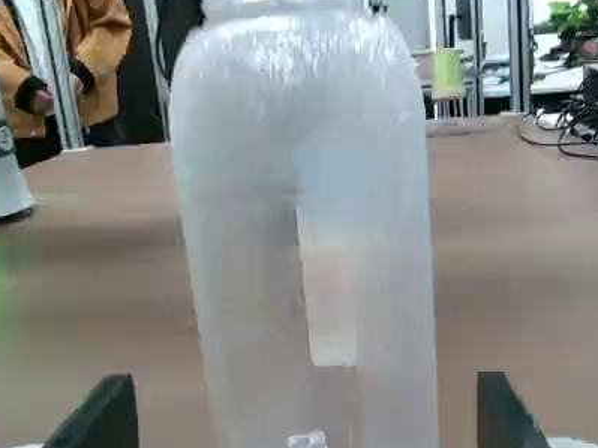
1. Shift needed to aim at the bottle, excluding any forward motion? In cm, please. Just the number. Positive means left and down.
[+0.3, -5.7]
